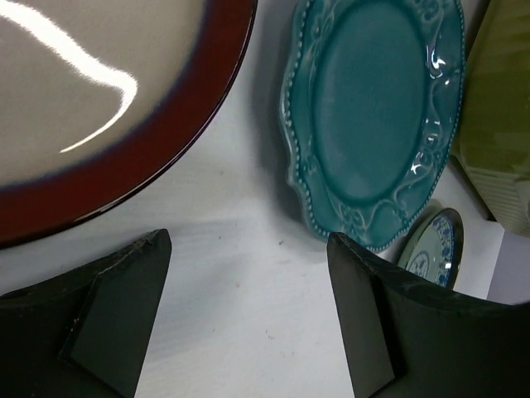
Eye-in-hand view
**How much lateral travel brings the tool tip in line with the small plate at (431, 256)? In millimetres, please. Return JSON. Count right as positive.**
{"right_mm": 197}

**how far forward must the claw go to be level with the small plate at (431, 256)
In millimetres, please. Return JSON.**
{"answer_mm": 100}

